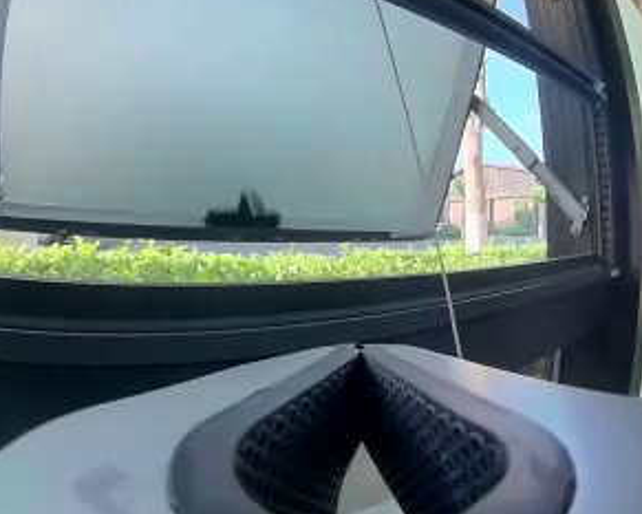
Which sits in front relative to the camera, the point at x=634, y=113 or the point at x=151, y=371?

Of the point at x=634, y=113 and the point at x=151, y=371, the lower depth value goes to the point at x=151, y=371.

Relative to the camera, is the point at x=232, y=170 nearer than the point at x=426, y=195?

yes

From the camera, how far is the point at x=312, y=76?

The point at x=312, y=76 appears at a camera distance of 0.474 meters.

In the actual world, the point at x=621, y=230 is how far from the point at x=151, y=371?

Straight-line distance, the point at x=621, y=230 to the point at x=151, y=371: 0.542 meters.

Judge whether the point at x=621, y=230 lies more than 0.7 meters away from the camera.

no

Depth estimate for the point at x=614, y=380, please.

Along the camera's viewing axis, the point at x=614, y=380 is 0.394 meters out.

